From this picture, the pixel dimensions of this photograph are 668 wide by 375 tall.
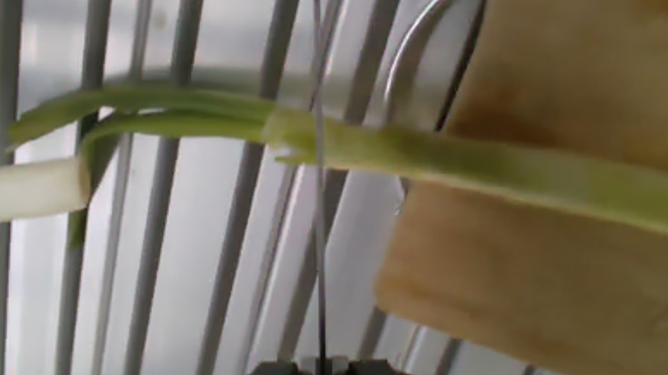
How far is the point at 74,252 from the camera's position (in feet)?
1.294

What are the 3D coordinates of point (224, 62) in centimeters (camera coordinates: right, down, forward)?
(-4.7, -5.4, 33.3)

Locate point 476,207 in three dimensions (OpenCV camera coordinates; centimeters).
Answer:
(6.0, 0.8, 32.8)

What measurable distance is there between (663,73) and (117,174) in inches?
9.48

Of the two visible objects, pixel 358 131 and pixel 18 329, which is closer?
pixel 358 131

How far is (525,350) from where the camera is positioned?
36.0 centimetres

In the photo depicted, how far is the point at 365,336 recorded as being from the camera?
0.389 metres

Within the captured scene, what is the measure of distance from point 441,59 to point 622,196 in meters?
0.089

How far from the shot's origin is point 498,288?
346mm

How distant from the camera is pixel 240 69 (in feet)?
1.093

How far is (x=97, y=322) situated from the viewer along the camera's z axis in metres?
0.413

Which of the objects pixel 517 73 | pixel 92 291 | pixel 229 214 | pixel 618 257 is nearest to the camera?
pixel 517 73

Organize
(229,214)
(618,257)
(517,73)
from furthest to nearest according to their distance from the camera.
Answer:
1. (229,214)
2. (618,257)
3. (517,73)

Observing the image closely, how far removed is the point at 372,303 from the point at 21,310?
0.624 ft

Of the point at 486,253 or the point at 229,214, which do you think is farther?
the point at 229,214

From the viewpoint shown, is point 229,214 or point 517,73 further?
point 229,214

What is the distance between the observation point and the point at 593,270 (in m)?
0.333

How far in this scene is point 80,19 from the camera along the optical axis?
1.093ft

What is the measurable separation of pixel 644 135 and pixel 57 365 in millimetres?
324

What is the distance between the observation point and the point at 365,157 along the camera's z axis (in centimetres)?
31.2

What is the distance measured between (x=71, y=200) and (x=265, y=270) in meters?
0.139

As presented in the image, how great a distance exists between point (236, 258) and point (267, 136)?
3.50 inches

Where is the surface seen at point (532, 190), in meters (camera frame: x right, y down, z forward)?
(0.078, 0.001, 0.304)
